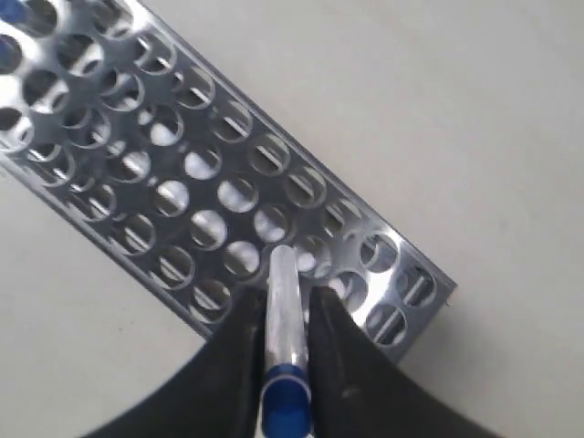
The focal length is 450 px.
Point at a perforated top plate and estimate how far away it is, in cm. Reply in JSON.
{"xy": [124, 130], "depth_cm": 23.5}
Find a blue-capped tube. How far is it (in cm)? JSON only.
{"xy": [286, 419], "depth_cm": 8.5}
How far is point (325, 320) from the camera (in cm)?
9.7
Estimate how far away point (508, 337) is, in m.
0.341
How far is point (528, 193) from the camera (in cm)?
35.2
